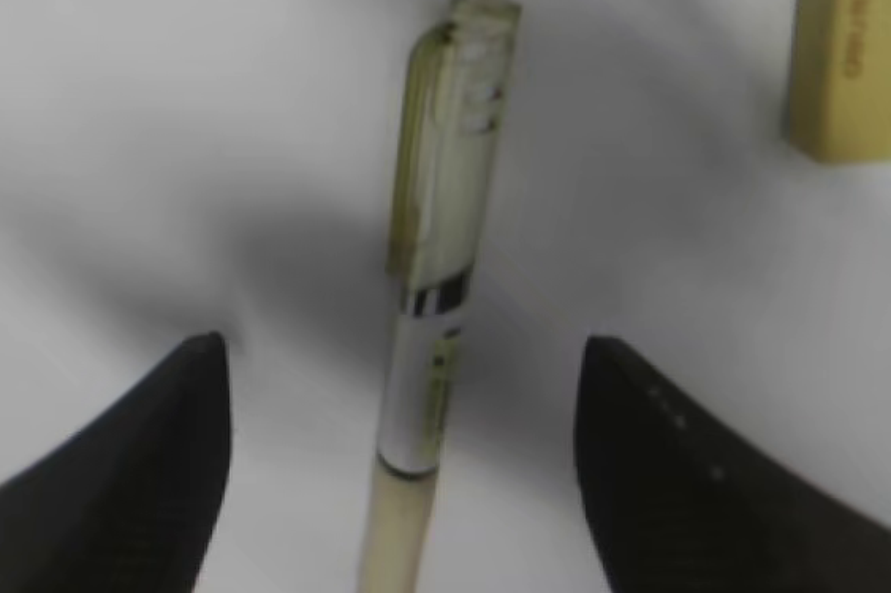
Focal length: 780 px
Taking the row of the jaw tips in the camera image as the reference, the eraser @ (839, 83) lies above it.
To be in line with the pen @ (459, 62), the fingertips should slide 0.009m to the right.
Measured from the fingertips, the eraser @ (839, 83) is 0.082m away.
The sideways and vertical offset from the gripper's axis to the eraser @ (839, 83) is 0.067m to the right and 0.044m up.
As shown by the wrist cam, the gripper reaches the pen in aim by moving up.
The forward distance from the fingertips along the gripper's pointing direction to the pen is 0.018m.
